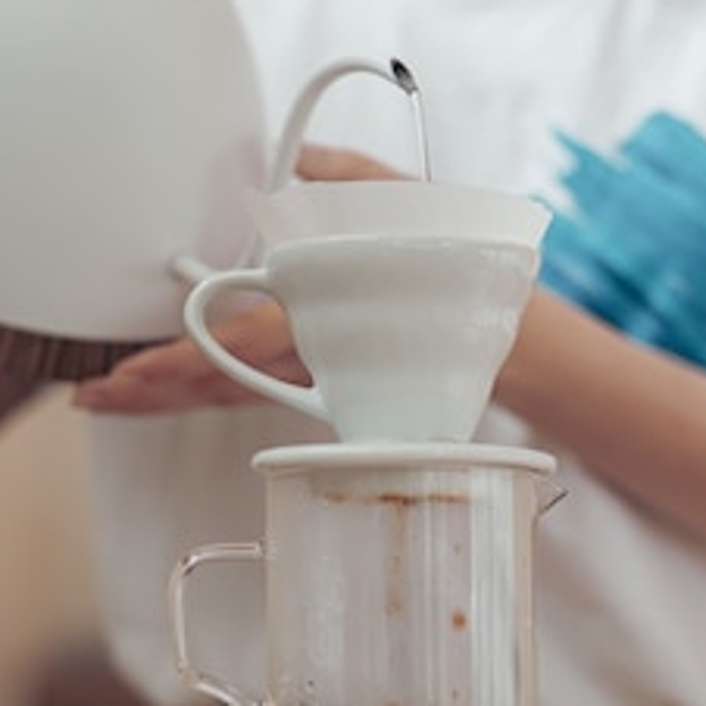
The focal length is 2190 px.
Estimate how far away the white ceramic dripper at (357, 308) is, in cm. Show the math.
Edge pixels: (183, 308), (524, 308)
Physical size ~ 10.2 cm
Size in the image = 524 - 183 = 341 px
Depth = focal length * physical size / size in the image = 2190 * 10.2 / 341 = 65.5 cm
